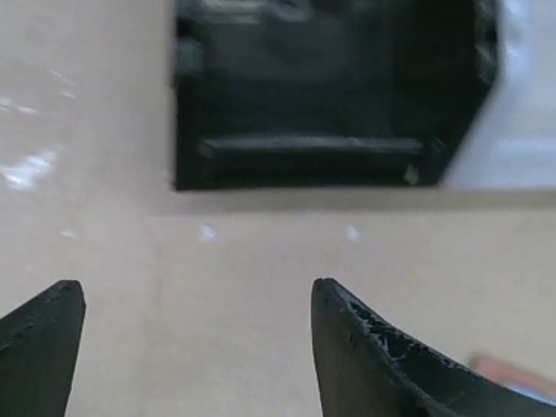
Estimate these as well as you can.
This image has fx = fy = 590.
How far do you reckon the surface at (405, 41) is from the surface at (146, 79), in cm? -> About 12.2 cm apart.
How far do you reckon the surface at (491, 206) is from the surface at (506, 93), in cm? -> About 9.3 cm apart.
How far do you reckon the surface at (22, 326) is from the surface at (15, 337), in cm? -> About 0.5 cm apart.
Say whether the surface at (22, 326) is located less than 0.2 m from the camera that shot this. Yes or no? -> Yes.
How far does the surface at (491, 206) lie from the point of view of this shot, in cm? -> That's 30.9 cm.
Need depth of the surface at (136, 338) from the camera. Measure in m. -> 0.275 m.
